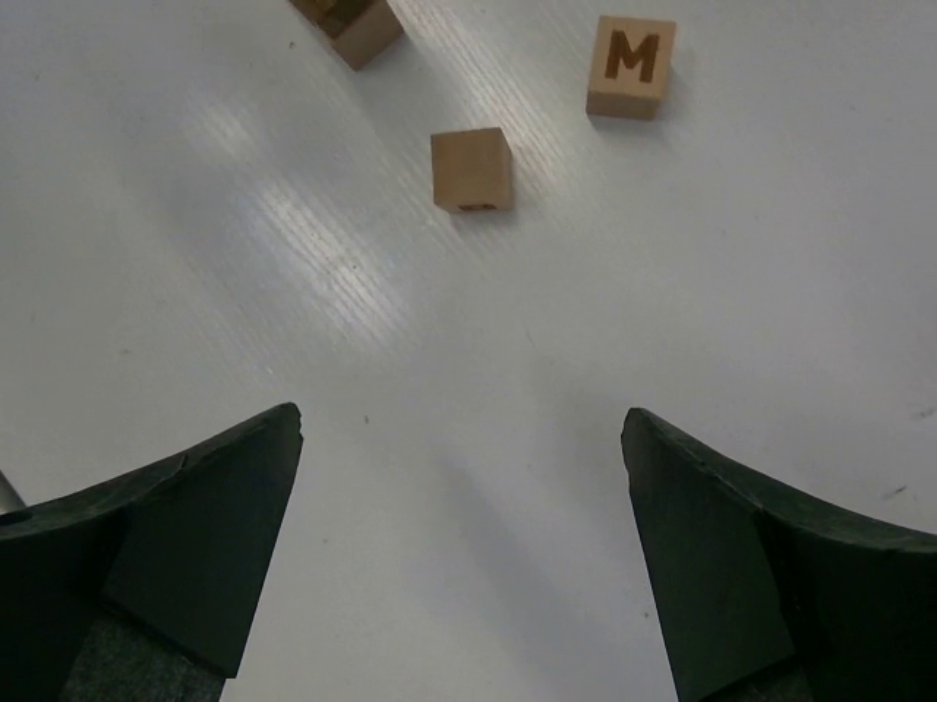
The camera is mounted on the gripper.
<question>If the gripper were directly over the plain wood cube at [473, 171] but should be over the lettered block at [633, 54], which way should it shift to correct the error, left or right?
A) right B) left</question>
<answer>A</answer>
<question>Were the photo printed and hung upside down on a wall, which of the lettered block at [633, 54] or the plain wood cube at [473, 171] would be seen nearer the ceiling?
A) the lettered block B) the plain wood cube</question>
<answer>B</answer>
<question>To grab the lettered block at [633, 54], should the gripper move toward the left or right side of the image?
A) right B) left</question>
<answer>A</answer>
<question>Suppose the image is mirrored top-to-bottom; is the lettered block at [633, 54] then positioned higher in it than the plain wood cube at [473, 171]?
A) yes B) no</question>
<answer>B</answer>
